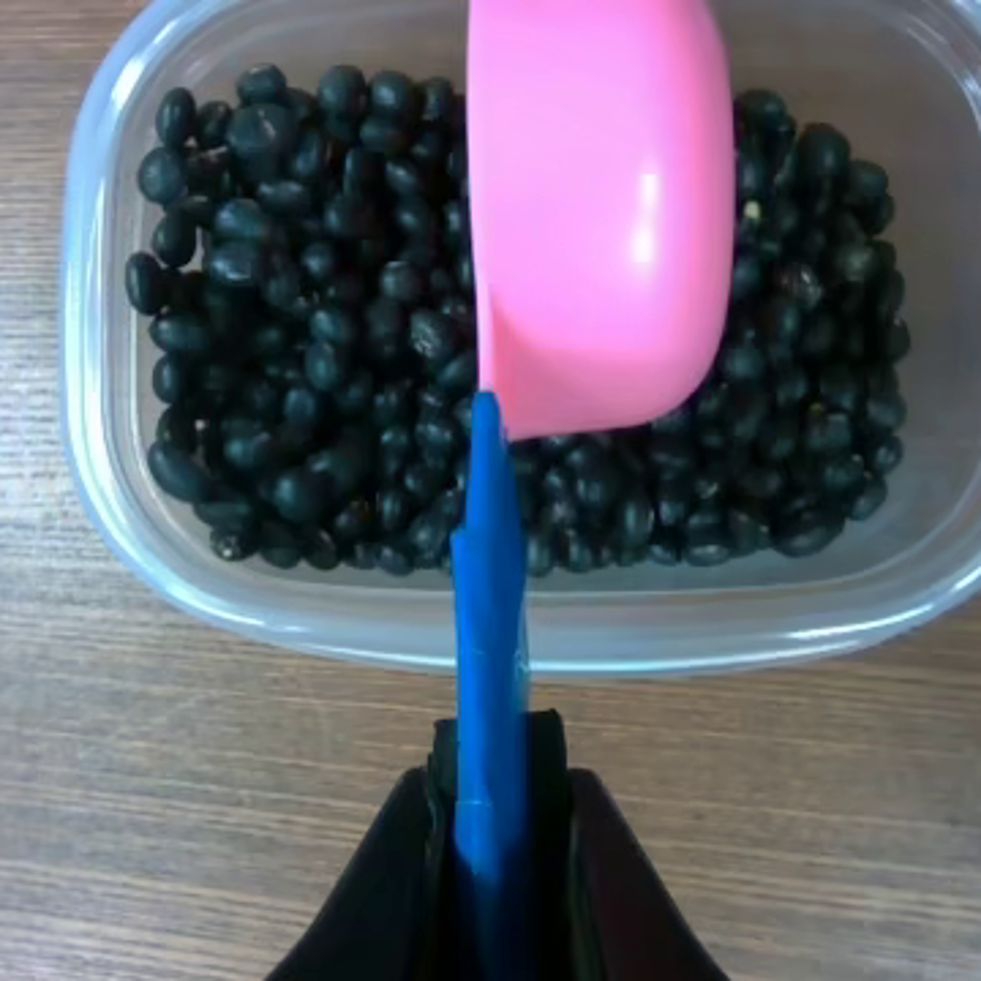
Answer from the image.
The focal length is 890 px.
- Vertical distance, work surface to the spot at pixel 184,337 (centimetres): 6.8
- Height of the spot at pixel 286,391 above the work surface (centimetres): 5.8
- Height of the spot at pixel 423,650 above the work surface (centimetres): 6.8
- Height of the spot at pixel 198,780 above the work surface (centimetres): 0.0
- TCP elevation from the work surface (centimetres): 11.4
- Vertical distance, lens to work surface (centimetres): 20.9
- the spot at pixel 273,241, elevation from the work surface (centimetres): 6.4
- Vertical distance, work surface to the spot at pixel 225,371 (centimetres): 6.1
